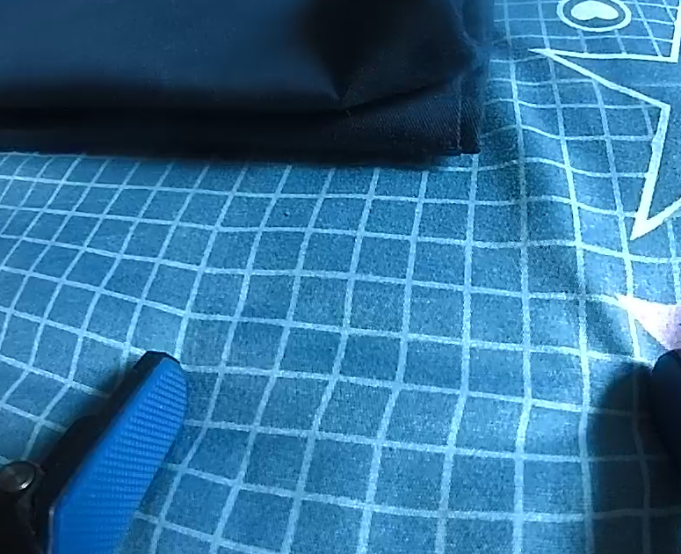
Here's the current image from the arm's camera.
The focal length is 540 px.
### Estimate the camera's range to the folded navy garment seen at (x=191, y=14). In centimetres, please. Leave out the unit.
17.9

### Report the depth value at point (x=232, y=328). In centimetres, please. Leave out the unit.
14.3

